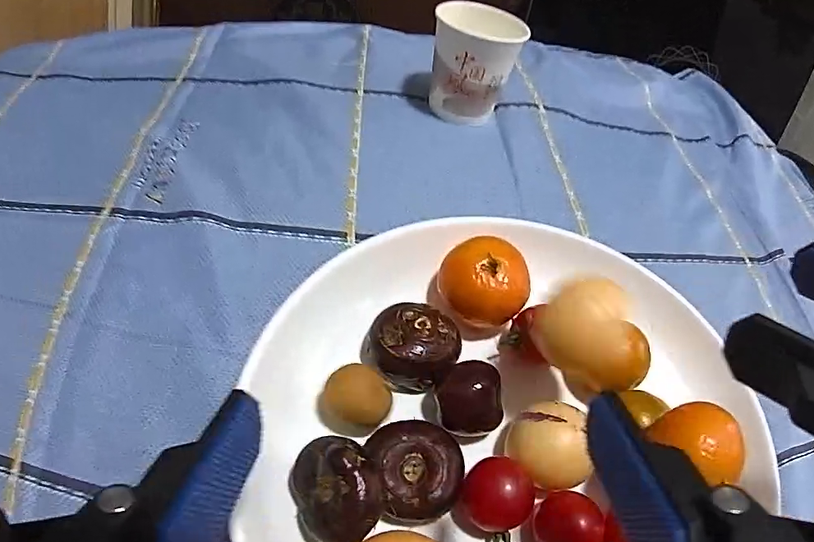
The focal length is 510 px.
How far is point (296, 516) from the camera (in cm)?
17.0
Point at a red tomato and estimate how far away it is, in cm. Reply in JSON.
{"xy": [568, 521], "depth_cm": 17.0}
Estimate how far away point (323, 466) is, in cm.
16.1
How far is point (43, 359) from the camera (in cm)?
19.7
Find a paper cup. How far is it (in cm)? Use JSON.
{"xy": [477, 39], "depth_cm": 32.5}
